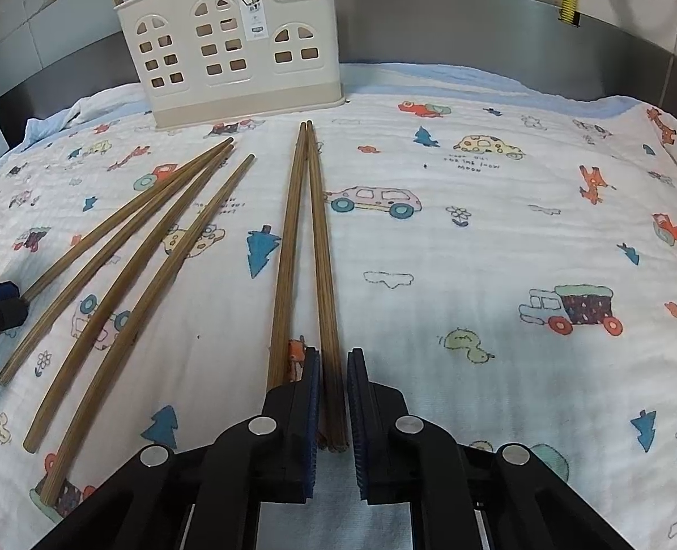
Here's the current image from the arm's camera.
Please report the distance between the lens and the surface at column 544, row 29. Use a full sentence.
In camera coordinates, the surface at column 544, row 29 has a depth of 27.3 centimeters.
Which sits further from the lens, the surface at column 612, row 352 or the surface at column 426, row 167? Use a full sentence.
Of the two, the surface at column 426, row 167 and the surface at column 612, row 352, the farther is the surface at column 426, row 167.
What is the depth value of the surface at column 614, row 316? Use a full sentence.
From the look of it, the surface at column 614, row 316 is 13.0 centimeters from the camera.
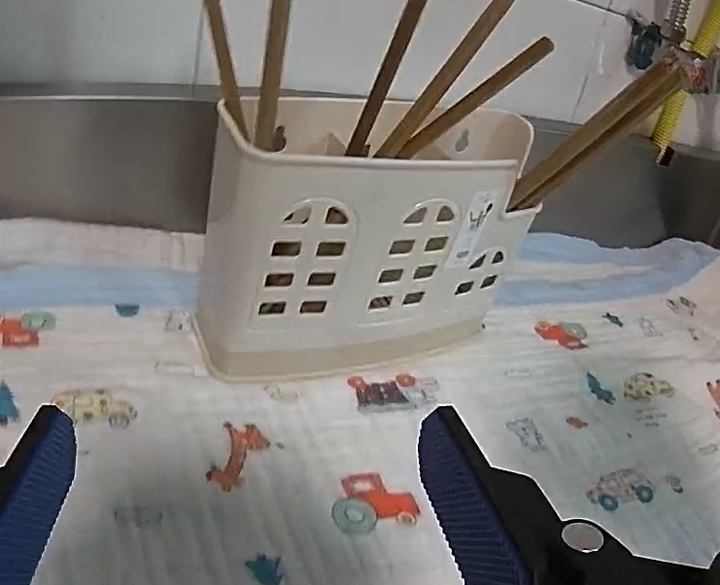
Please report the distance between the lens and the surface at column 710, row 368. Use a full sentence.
In camera coordinates, the surface at column 710, row 368 has a depth of 45.2 centimeters.
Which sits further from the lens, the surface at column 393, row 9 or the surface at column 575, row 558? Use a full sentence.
Of the two, the surface at column 575, row 558 and the surface at column 393, row 9, the farther is the surface at column 393, row 9.
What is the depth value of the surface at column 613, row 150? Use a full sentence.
From the look of it, the surface at column 613, row 150 is 51.4 centimeters from the camera.
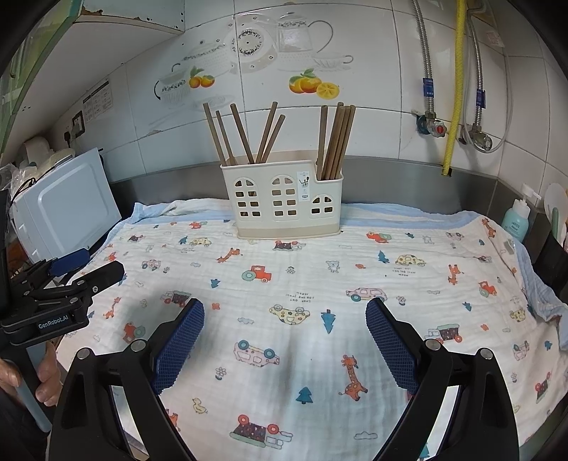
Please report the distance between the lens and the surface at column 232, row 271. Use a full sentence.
In camera coordinates, the surface at column 232, row 271 has a depth of 33.8 centimeters.
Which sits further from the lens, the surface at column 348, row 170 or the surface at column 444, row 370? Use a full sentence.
Of the two, the surface at column 444, row 370 and the surface at column 348, row 170, the farther is the surface at column 348, row 170.
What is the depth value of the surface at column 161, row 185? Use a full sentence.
From the look of it, the surface at column 161, row 185 is 51.3 centimeters from the camera.
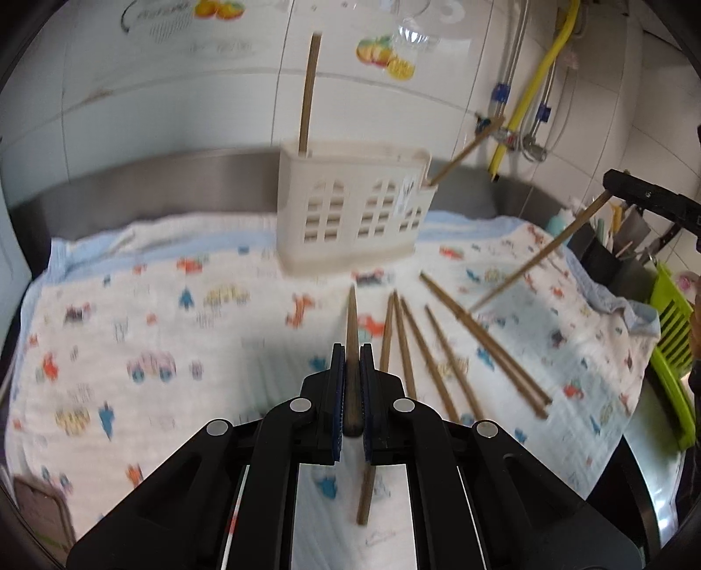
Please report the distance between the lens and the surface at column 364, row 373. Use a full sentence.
In camera coordinates, the surface at column 364, row 373 has a depth of 9.9 centimeters.
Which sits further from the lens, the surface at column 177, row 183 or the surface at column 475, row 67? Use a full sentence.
Of the two, the surface at column 475, row 67 and the surface at column 177, row 183, the farther is the surface at column 475, row 67.
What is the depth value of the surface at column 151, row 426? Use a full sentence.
From the look of it, the surface at column 151, row 426 is 14.6 centimeters from the camera.
